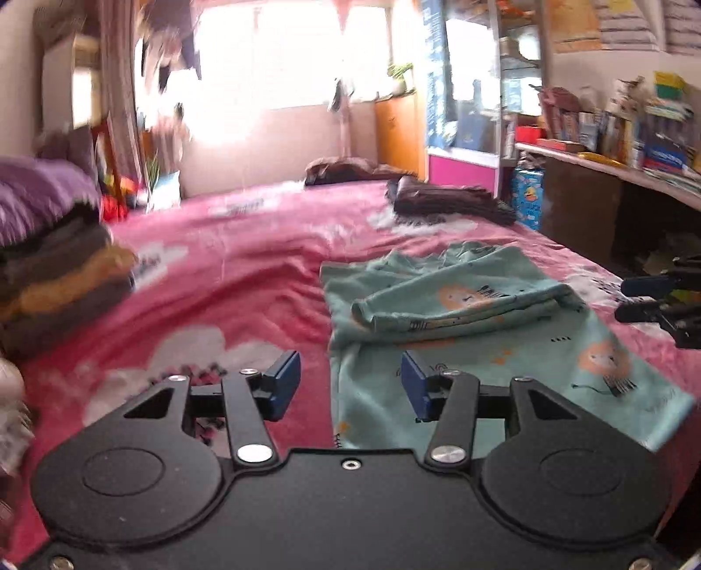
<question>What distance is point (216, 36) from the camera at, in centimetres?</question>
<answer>255.2 cm</answer>
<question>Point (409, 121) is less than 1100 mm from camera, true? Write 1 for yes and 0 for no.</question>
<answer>0</answer>
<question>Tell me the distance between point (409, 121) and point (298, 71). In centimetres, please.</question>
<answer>141.2 cm</answer>
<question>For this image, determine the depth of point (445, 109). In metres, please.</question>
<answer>1.960 m</answer>
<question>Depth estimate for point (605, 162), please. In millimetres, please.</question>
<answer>795 mm</answer>
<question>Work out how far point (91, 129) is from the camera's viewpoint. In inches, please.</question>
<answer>37.6 in</answer>
